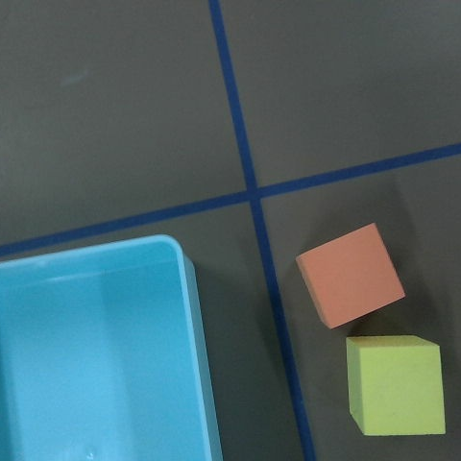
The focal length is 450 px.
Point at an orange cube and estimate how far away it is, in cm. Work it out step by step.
Pixel: (349, 274)
Edge pixels: (310, 293), (390, 259)
Size in the image = √((390 − 310)² + (293 − 259)²) = 87 px
Physical size ≈ 6.7 cm
Depth = focal length × physical size ÷ size in the image = 450 × 6.7 ÷ 87 = 34.7 cm
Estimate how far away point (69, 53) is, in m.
0.424
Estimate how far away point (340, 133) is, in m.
0.411
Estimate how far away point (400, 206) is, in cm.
40.4
